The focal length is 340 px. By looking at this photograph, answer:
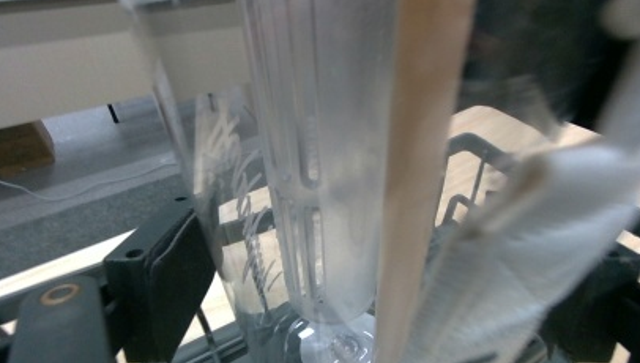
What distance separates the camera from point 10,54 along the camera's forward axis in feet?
3.640

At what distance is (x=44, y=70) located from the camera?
3.844 ft

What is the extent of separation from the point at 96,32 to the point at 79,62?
0.408 ft

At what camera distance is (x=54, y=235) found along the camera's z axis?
46.76 inches

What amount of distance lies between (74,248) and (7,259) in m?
0.202

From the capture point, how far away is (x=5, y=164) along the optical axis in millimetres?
1450

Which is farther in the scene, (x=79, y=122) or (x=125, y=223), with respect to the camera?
(x=79, y=122)

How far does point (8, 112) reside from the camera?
1193mm

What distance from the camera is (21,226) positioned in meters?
1.226

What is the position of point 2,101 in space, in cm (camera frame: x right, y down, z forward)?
(-108.3, -27.2, 117.0)

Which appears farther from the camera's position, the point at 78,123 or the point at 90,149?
the point at 78,123

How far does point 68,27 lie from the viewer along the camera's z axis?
3.729 ft

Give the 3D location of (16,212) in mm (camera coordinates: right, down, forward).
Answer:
(-1137, 115, 1284)

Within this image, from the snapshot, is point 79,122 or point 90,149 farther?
point 79,122

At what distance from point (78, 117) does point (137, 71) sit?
83.0 centimetres

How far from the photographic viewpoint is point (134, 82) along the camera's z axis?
4.384ft

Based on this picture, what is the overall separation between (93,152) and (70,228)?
0.515m
